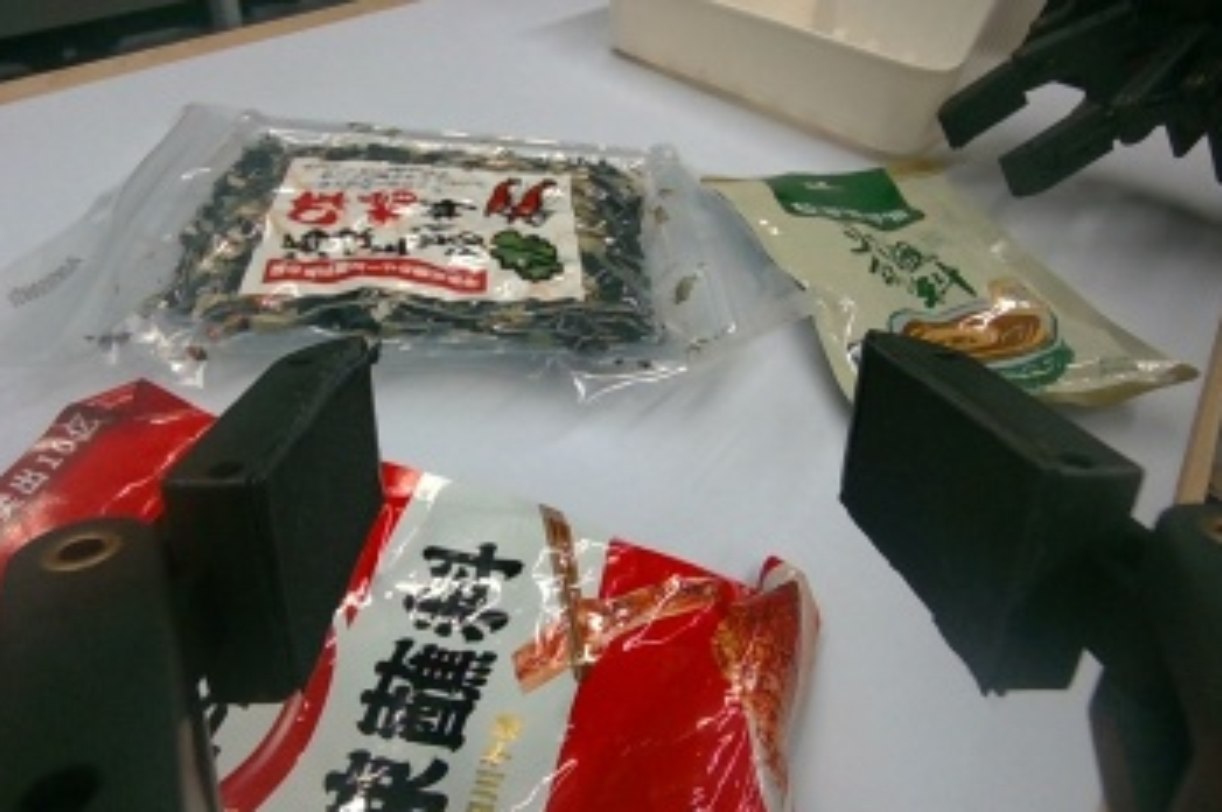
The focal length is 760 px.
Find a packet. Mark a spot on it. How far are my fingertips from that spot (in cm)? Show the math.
Where the fingertips would meet: at (600, 388), depth ~ 10.8 cm
Packet: at (292, 232), depth ~ 28.4 cm
Ahead = object depth - fingertip depth = 28.4 - 10.8 = 17.6 cm
Right of the fingertips ~ -10.8 cm
Down from the fingertips ~ -6.6 cm
Total distance = sqrt(ahead**2 + right**2 + down**2) = sqrt(17.6**2 + (-10.8)**2 + (-6.6)**2) = 21.7 cm
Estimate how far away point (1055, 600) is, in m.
0.076
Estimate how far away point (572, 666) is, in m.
0.175
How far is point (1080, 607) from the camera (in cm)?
7.6
